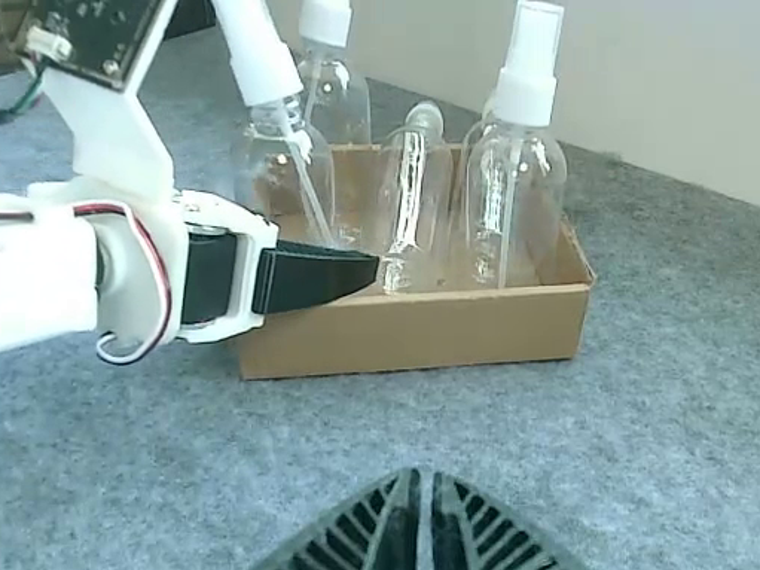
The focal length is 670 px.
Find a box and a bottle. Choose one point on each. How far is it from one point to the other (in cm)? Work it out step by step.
Box: pixel (362, 334), depth: about 28.1 cm
Bottle: pixel (515, 189), depth: about 28.4 cm
Difference across the image: about 8.9 cm
Depth difference = 28.4 - 28.1 = 0.3 cm
Distance = sqrt(difference across the image^2 + depth difference^2) = sqrt(8.9^2 + 0.3^2) = 8.9 cm
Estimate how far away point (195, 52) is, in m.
0.619
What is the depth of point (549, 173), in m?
0.280
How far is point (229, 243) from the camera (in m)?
0.227
